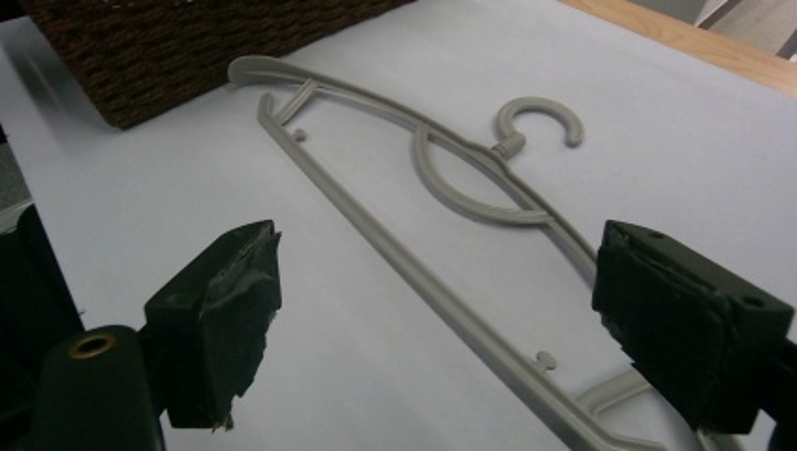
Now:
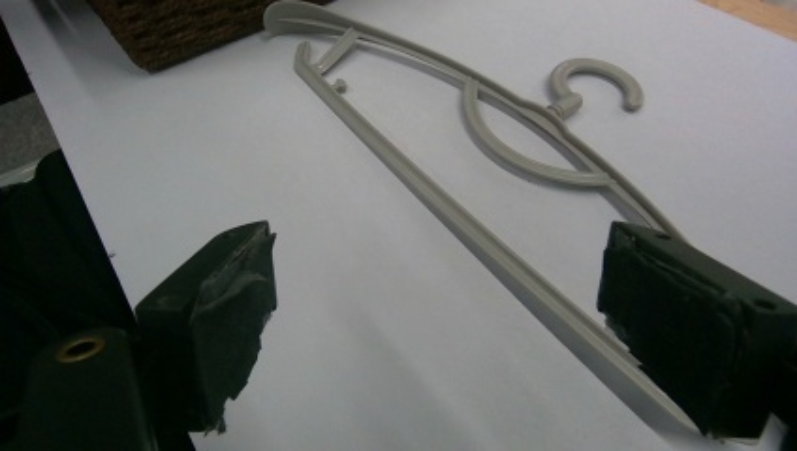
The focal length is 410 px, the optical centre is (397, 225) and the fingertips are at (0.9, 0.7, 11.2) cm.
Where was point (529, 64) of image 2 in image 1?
[477, 105]
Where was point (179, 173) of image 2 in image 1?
[147, 227]
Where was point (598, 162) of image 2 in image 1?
[538, 200]
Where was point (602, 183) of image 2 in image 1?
[542, 220]
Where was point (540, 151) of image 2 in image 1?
[486, 191]
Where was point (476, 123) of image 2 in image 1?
[425, 166]
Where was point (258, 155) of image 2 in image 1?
[222, 206]
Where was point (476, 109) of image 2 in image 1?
[426, 153]
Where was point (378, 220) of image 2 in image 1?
[332, 266]
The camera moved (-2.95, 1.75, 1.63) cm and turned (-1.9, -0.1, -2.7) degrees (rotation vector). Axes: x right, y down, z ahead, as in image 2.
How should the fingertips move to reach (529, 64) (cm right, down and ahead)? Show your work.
In image 1: (477, 105)
Lens distortion: small
With the camera's turn undone = (477, 105) rotated by (1.9, 0.1, 2.7) degrees = (485, 94)
Disparity in x = 485 - 529 = -44 px
Pixels from centre = 485 - 397 = 88 px
Depth = (focal length · move right - pixels from centre · move ahead) / disparity = (410 · (-2.95) - 88 · 1.63) / (-44) = (-1209.5 - 143.44) / (-44) = -1352.94 / (-44) = 30.7 cm
Right of the camera = (x - centre x) · depth / focal length = (529 - 397) · 30.7 / 410 = 9.9 cm
Down from the camera = (y - centre y) · depth / focal length = (64 - 225) · 30.7 / 410 = -12.1 cm
Offset = (right, down, depth) - fingertips = (9.9, -12.1, 30.7) - (0.9, 0.7, 11.2) = (9.0, -12.8, 19.5) cm
If I closed now, would that point be between the fingertips? no
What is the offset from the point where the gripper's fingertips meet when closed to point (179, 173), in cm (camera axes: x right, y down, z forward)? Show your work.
In image 1: (147, 227)
Lens distortion: small
With the camera's turn undone = (147, 227) rotated by (1.9, 0.1, 2.7) degrees = (148, 202)
Disparity in x = 148 - 179 = -31 px
Pixels from centre = 148 - 397 = -249 px
Depth = (focal length · move right - pixels from centre · move ahead) / disparity = (410 · (-2.95) - (-249) · 1.63) / (-31) = (-1209.5 - (-405.87)) / (-31) = -803.63 / (-31) = 25.9 cm
Right of the camera = (x - centre x) · depth / focal length = (179 - 397) · 25.9 / 410 = -13.8 cm
Down from the camera = (y - centre y) · depth / focal length = (173 - 225) · 25.9 / 410 = -3.3 cm
Offset = (right, down, depth) - fingertips = (-13.8, -3.3, 25.9) - (0.9, 0.7, 11.2) = (-14.7, -4.0, 14.7) cm
If I closed now, would that point be between the fingertips? no
